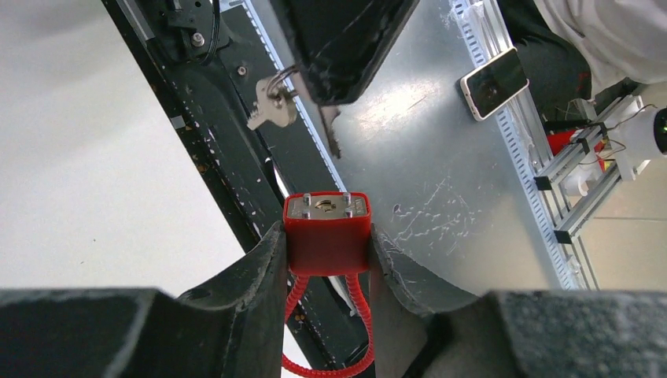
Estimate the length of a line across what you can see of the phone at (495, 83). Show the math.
Physical size ≈ 8.0 cm
Endpoints: (483, 65), (507, 102)
Size in pixels = √((507 − 483)² + (102 − 65)²) = 44 px
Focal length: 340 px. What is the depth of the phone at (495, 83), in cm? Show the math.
Distance = focal length × physical size ÷ size in pixels = 340 × 8.0 ÷ 44 = 61.8 cm
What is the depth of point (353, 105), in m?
0.47
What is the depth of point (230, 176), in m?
0.38
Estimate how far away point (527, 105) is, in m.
0.65
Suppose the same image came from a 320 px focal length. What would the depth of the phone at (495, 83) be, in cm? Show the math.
Distance = focal length × physical size ÷ size in pixels = 320 × 8.0 ÷ 44 = 58.2 cm
